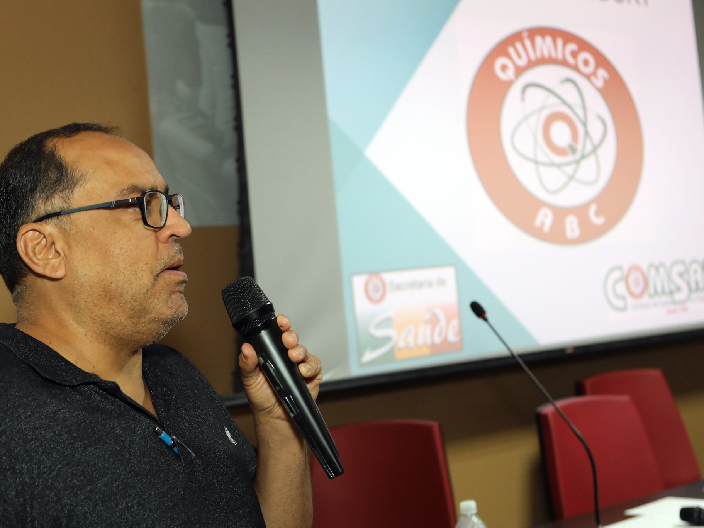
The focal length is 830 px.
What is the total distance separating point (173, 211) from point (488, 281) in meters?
2.03

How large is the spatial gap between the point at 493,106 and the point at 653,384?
1.37m

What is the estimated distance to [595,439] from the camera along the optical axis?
2.91m

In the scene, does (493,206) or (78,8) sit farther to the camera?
(493,206)

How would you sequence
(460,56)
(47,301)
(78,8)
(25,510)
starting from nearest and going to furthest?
1. (25,510)
2. (47,301)
3. (78,8)
4. (460,56)

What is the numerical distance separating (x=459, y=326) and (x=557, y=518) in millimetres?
786

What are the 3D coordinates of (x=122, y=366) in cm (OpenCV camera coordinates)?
(-38, 17, 137)

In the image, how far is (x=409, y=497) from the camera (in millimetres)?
2617

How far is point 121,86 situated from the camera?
2784mm

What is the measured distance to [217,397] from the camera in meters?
1.60

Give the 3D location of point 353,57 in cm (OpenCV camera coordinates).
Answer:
(1, -73, 292)

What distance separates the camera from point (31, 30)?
2611 millimetres

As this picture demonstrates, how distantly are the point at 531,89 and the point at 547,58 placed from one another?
0.17m

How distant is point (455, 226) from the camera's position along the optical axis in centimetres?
318

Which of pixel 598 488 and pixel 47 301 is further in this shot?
pixel 598 488

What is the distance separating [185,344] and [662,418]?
2040mm

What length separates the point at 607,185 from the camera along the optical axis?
366cm

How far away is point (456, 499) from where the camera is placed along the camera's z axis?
131 inches

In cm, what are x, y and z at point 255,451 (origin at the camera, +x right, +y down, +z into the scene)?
(-19, 37, 161)

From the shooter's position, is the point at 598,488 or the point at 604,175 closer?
the point at 598,488

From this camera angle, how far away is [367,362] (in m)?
2.90

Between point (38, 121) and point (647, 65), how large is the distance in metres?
2.73

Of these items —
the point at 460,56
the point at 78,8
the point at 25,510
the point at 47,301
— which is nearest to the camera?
the point at 25,510
